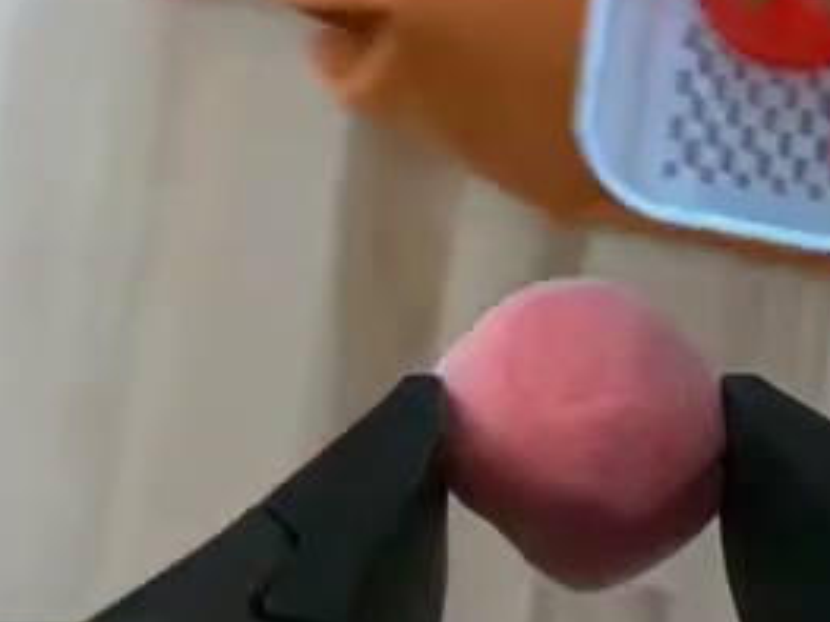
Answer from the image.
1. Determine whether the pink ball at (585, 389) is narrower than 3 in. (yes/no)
Yes
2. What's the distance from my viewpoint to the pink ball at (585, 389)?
Approx. 9.8 cm
